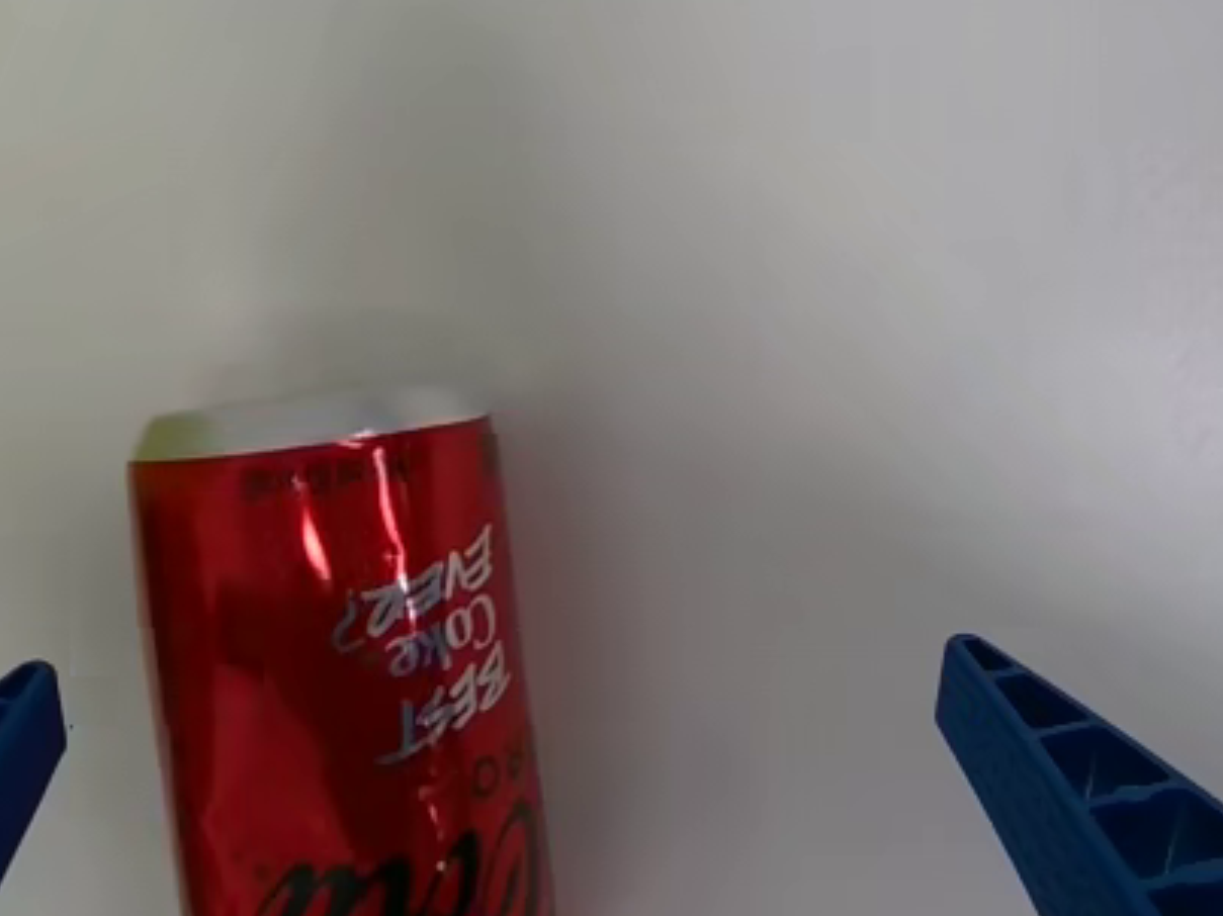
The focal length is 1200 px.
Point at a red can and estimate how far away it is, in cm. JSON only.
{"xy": [359, 808], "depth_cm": 14.7}
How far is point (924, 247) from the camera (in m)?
0.173
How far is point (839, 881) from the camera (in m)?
0.178
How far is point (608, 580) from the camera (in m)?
0.188
